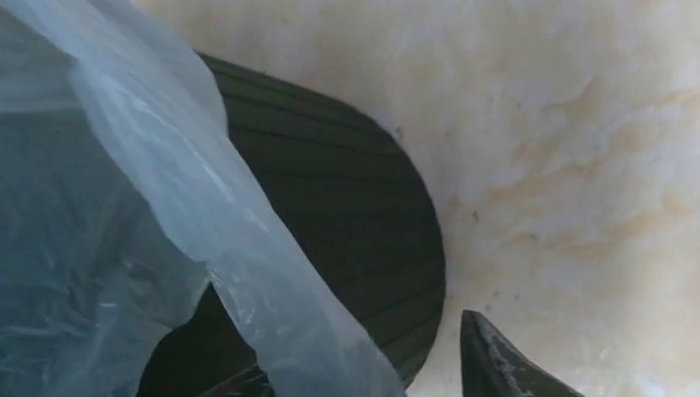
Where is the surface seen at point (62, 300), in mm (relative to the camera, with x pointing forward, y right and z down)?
(209, -96, 35)

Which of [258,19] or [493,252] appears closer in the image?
[493,252]

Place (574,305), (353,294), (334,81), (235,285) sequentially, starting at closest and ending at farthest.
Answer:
(235,285) → (353,294) → (574,305) → (334,81)

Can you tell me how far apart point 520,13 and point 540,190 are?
0.253ft

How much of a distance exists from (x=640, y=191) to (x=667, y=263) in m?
0.031

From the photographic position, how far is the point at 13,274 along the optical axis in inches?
8.23

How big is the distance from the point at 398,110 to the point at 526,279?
101mm

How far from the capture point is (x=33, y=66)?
0.187 m

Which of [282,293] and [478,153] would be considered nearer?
[282,293]

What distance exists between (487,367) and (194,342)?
105 mm

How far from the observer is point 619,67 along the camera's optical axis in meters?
0.233

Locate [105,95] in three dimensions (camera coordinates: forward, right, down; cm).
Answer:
(9.1, -3.5, -1.5)

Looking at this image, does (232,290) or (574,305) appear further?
(574,305)

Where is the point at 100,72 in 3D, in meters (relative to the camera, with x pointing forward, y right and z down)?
(0.092, -0.036, -0.018)

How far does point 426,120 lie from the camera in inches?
11.12

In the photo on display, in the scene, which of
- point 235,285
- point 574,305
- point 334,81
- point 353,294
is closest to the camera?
point 235,285

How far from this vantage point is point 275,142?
8.16 inches

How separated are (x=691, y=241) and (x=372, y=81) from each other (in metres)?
0.163

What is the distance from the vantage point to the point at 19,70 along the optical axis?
18.7cm

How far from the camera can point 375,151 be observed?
264mm

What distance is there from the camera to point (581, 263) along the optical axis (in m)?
0.242

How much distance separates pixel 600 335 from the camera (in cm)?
23.8

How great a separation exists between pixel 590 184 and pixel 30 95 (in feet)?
0.668
